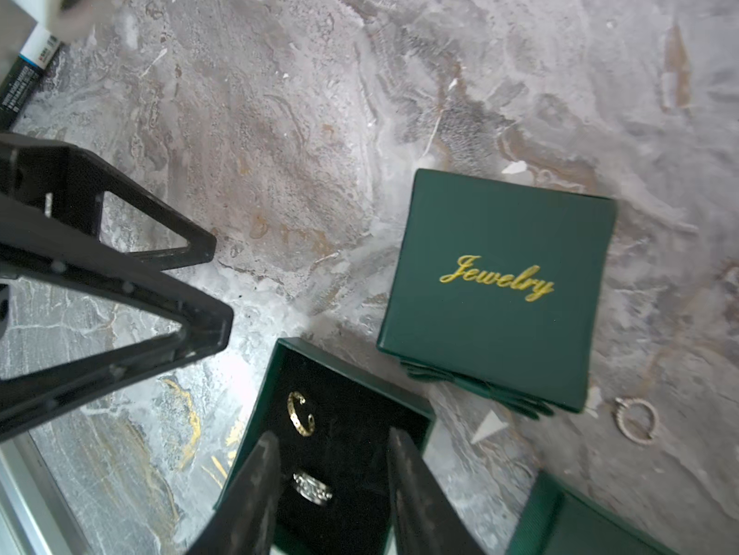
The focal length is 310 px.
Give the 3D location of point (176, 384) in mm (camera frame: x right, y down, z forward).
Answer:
(-122, 63, 183)

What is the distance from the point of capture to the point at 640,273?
17.1 cm

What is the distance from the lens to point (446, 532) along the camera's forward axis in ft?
0.207

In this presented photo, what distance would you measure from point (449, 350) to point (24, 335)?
11.41 inches

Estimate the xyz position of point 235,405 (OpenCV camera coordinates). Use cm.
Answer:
(-8.1, 7.1, 17.9)

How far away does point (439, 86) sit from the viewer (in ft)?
0.642

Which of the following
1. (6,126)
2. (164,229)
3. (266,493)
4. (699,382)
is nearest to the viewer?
(266,493)

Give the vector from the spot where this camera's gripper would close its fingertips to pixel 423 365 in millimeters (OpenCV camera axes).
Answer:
(33, -13, 46)

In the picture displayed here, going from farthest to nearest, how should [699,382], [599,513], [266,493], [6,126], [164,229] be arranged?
[6,126], [164,229], [699,382], [599,513], [266,493]

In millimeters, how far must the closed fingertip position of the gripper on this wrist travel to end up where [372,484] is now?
74

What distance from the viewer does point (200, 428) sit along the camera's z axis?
179 mm

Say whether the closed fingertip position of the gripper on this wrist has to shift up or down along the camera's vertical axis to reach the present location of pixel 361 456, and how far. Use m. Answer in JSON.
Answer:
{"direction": "down", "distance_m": 0.033}

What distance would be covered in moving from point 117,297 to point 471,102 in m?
0.201

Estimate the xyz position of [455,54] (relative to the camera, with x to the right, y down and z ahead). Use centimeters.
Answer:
(5.2, -12.9, 19.8)

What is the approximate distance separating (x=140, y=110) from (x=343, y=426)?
25.4 centimetres

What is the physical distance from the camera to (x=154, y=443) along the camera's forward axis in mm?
180

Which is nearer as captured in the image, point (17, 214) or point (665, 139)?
point (17, 214)

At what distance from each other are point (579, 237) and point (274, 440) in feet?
0.463

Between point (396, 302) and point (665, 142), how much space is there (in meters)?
0.165

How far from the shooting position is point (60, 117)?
0.223 metres

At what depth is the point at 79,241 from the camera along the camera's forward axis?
6.5 cm

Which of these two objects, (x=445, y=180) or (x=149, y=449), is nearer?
(x=445, y=180)

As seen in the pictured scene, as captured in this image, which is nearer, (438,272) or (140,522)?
(438,272)

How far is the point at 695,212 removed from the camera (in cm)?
17.3

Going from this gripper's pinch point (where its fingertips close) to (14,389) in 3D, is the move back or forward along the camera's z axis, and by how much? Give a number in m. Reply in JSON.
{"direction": "back", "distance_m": 0.034}

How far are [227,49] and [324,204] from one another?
138 mm

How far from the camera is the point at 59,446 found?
185 millimetres
